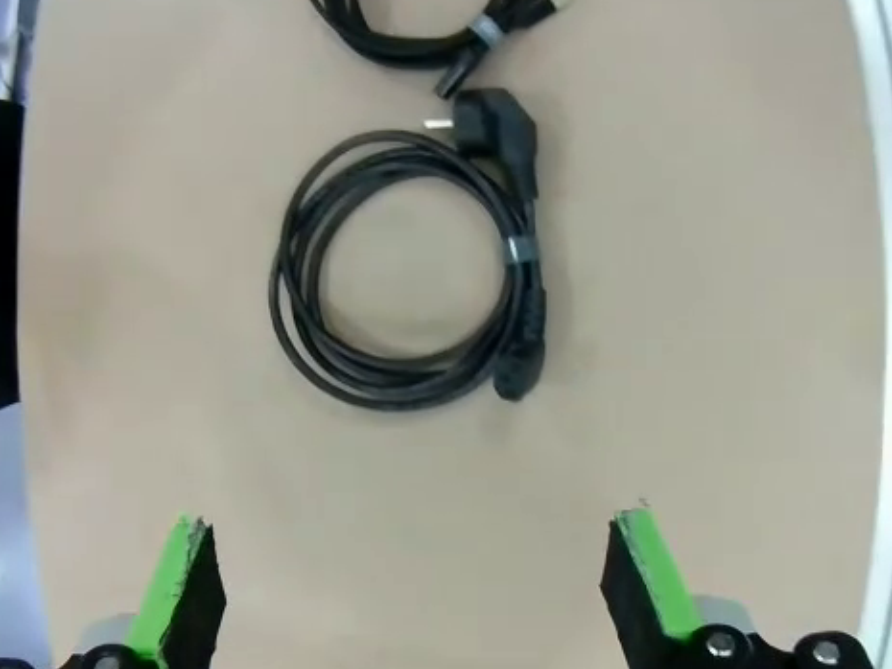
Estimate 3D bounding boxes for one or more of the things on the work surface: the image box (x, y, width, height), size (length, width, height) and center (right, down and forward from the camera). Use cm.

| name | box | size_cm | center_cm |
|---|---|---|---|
| coiled black power cable | [269, 130, 278, 282] | [16.5, 15.6, 2.2] | [-2.6, -3.6, 37.8] |

